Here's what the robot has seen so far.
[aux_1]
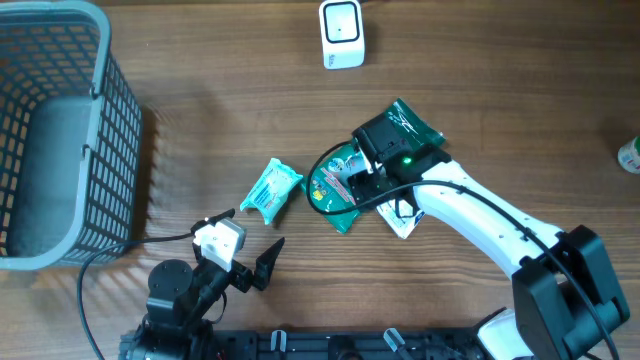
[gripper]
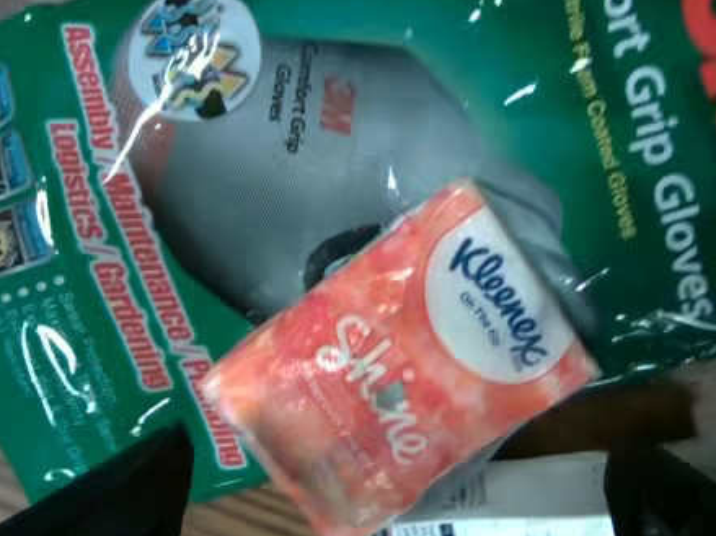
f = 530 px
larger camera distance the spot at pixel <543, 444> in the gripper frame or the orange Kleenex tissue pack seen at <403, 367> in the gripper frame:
spot at pixel <543, 444> in the gripper frame
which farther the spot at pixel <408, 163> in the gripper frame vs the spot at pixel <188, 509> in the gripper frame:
spot at pixel <188, 509> in the gripper frame
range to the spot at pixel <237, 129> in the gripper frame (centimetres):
12.9
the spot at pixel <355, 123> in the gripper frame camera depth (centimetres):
12.9
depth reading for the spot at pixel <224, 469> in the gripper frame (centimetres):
14.4
